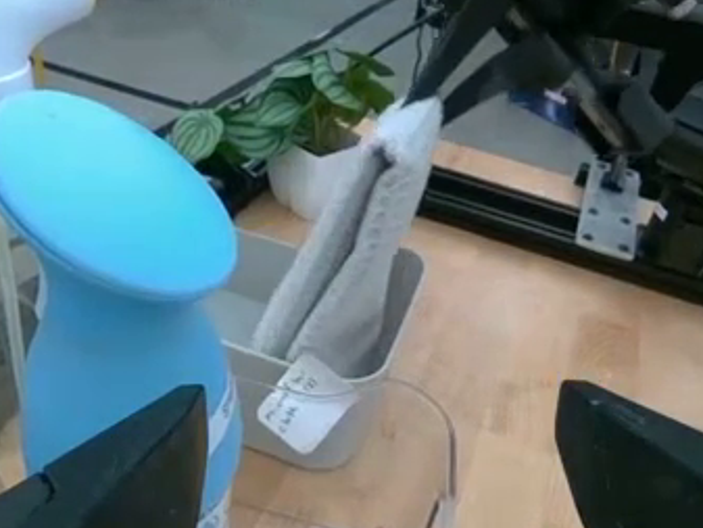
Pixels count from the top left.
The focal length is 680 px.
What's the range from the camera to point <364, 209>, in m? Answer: It's roughly 0.322 m from the lens.
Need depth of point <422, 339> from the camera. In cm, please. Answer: It's about 49.2 cm away.
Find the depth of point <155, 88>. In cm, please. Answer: That's 281.2 cm.
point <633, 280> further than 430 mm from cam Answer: Yes
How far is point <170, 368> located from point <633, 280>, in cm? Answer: Somewhere around 52.4 cm.
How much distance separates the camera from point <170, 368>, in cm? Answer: Its depth is about 15.2 cm.
